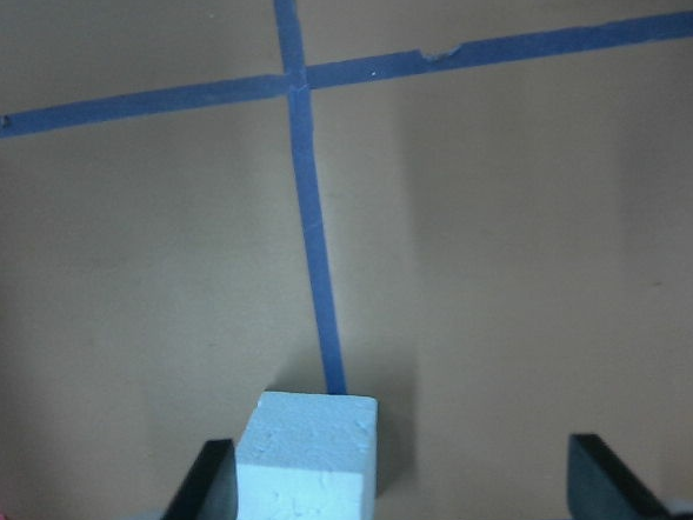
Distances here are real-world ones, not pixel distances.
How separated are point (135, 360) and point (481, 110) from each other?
208mm

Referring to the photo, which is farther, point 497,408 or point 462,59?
point 497,408

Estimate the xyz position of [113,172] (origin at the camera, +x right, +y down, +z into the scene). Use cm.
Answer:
(-10.9, -4.1, 25.6)

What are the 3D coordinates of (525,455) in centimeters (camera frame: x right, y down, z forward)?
(9.0, 9.8, 27.2)

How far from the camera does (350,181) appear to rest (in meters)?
0.244

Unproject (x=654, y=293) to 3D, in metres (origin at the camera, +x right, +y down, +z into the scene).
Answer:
(0.139, 0.015, 0.242)

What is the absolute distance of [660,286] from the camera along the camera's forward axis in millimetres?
241

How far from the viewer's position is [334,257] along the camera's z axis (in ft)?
0.835

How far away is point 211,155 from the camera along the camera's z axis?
24.8 cm

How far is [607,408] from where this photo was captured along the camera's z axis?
10.22 inches

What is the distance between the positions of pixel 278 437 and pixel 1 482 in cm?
18.6

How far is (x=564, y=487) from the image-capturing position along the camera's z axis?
0.274m

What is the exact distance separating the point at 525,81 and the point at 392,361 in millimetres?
141

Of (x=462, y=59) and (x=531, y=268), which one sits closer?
(x=462, y=59)

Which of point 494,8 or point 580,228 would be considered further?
point 580,228

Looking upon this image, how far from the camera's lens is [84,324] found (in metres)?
0.280

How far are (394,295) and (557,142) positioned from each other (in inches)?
3.89

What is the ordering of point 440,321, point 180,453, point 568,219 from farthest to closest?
point 180,453
point 440,321
point 568,219

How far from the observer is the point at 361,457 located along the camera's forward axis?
0.227m

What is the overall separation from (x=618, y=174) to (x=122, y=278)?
234mm

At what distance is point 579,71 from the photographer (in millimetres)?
220

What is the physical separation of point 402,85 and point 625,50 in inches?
3.59

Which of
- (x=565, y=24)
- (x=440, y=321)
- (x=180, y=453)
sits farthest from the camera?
(x=180, y=453)
